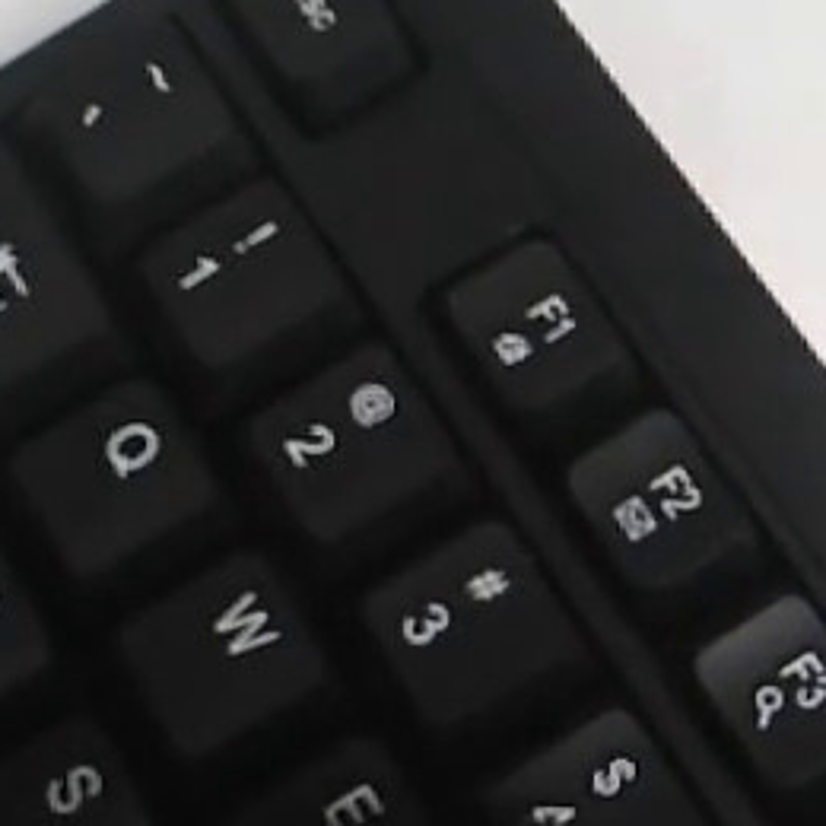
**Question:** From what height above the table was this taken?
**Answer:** It's 5.9 inches up.

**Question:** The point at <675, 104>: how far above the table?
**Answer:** It's 0.0 inches up.

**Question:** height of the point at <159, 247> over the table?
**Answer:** Its height is 0.8 inches.

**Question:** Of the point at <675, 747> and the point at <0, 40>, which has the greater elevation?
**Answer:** It's the point at <675, 747>.

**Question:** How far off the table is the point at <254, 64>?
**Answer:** Its height is 0.7 inches.

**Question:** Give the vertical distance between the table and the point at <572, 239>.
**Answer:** Its height is 0.8 inches.

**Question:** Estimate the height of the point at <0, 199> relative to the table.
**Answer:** It's 0.8 inches up.

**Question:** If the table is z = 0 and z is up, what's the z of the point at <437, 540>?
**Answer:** Its height is 0.8 inches.

